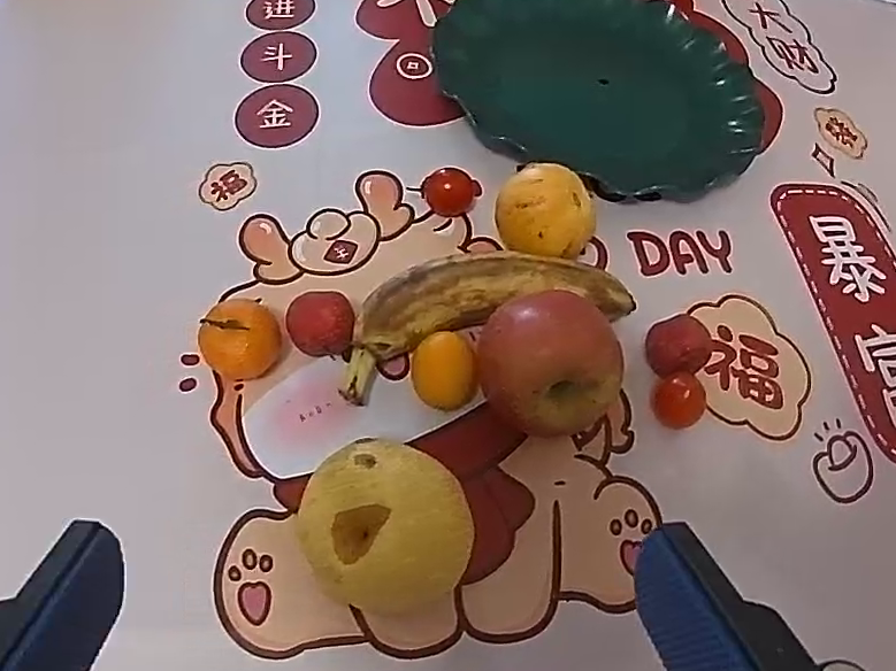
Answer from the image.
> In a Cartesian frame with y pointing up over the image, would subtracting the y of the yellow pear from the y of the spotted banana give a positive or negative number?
Positive
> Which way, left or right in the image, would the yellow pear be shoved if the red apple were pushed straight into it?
Left
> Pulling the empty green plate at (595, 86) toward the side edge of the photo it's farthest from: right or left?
Left
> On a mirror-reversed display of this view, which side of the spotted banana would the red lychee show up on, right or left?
Right
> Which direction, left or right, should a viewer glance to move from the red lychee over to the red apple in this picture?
Right
